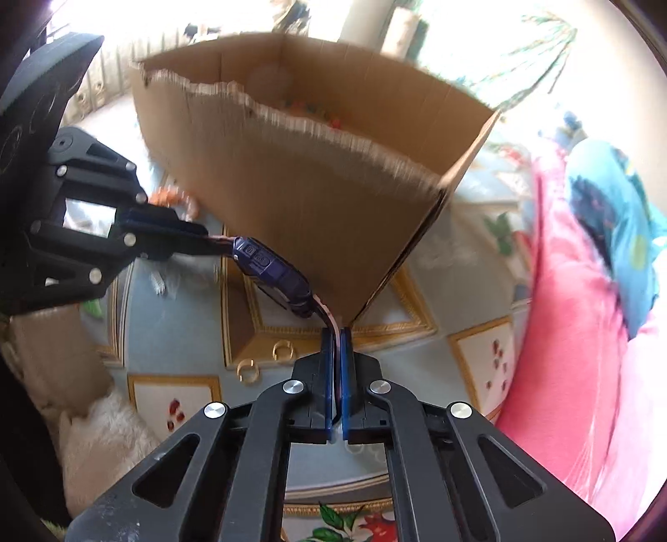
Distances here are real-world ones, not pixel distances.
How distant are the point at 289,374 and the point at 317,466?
0.063 metres

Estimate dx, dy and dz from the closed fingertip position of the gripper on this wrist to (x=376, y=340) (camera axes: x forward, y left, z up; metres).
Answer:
(0.040, -0.023, -0.008)

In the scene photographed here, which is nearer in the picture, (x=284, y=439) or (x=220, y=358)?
(x=284, y=439)

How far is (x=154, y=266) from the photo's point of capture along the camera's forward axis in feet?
0.555

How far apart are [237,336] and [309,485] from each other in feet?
0.361

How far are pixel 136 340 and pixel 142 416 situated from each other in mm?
56

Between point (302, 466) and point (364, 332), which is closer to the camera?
point (302, 466)

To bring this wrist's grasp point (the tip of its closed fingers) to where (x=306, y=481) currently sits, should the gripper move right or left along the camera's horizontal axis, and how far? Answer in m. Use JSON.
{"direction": "left", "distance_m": 0.022}

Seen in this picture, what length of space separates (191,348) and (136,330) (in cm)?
5.1

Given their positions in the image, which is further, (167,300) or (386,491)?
(167,300)

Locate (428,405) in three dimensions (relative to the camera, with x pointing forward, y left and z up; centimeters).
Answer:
(7.2, -2.9, -4.3)

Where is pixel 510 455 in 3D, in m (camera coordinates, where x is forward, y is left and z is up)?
(0.044, -0.045, -0.048)

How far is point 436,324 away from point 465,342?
0.029m

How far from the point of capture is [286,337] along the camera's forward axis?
16.7 cm

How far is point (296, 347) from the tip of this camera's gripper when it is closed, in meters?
0.047

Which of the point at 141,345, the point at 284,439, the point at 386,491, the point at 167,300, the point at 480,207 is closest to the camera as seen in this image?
the point at 284,439

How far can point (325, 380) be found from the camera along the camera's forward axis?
8.5 centimetres

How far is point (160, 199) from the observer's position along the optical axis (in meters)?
0.190

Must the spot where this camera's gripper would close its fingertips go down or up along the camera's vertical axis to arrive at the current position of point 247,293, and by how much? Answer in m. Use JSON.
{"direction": "up", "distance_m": 0.023}

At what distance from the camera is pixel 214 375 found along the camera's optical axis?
0.144 meters

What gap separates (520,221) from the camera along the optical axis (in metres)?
0.286

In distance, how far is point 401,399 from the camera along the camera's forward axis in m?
0.071

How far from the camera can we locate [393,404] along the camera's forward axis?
6.9 cm

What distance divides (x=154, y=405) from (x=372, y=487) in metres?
0.152

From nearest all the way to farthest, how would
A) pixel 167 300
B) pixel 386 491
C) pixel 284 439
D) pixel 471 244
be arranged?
pixel 284 439, pixel 386 491, pixel 167 300, pixel 471 244

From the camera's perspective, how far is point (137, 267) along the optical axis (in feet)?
0.540

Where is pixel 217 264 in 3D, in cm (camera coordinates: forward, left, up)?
(18.5, 9.7, 0.8)
